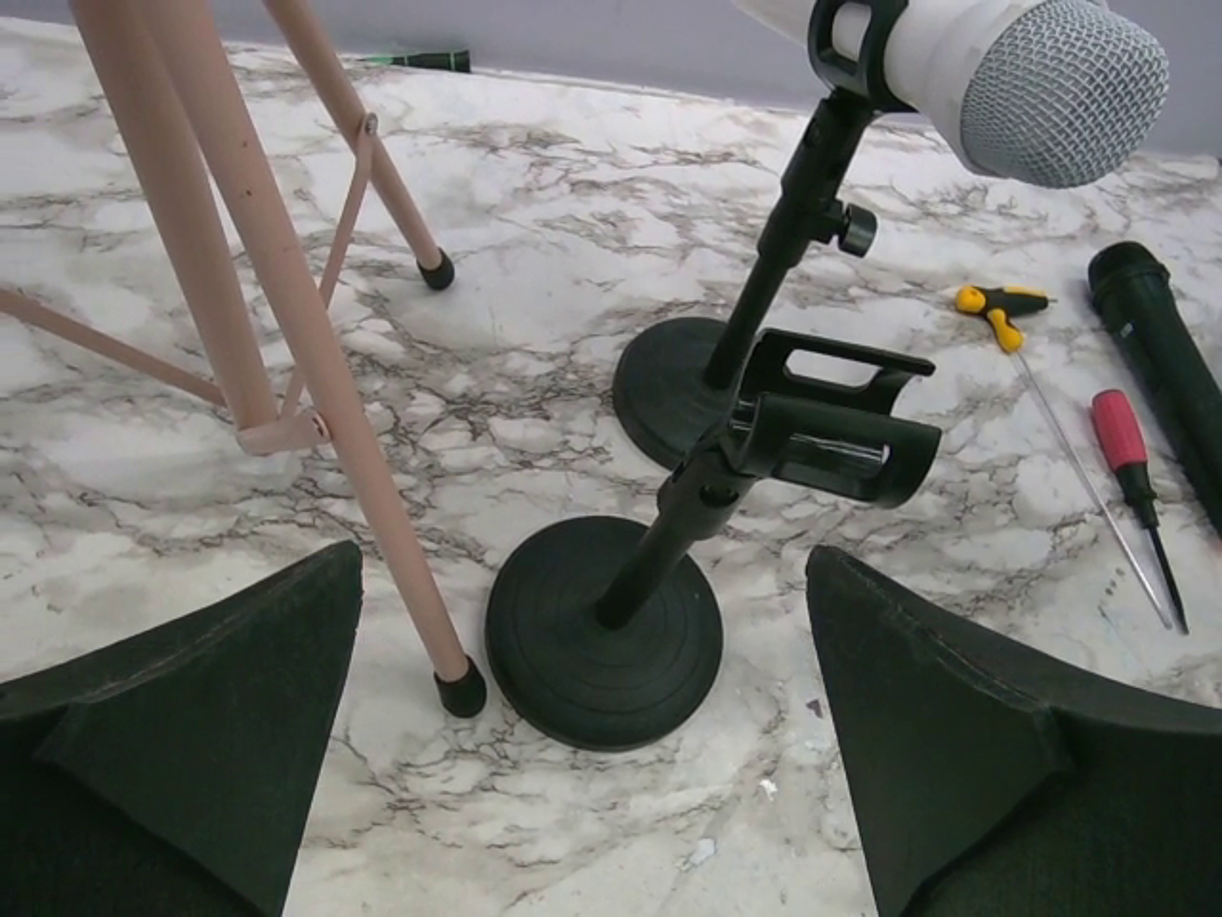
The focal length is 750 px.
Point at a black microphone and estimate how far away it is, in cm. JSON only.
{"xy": [1131, 281], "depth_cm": 54.0}
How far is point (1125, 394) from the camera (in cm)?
52.7
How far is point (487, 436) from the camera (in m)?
0.404
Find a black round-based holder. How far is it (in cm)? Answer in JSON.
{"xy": [604, 619], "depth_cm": 33.4}
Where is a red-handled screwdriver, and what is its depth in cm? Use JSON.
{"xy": [1114, 419], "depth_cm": 48.3}
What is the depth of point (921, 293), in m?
0.542
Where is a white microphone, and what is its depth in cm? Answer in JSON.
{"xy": [1041, 90], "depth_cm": 18.9}
